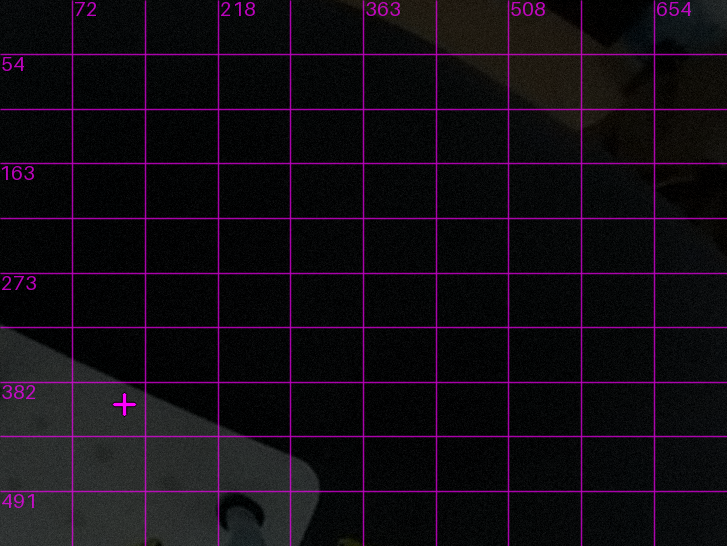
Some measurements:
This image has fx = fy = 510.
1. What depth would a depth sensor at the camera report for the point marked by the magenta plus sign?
12 centimeters.
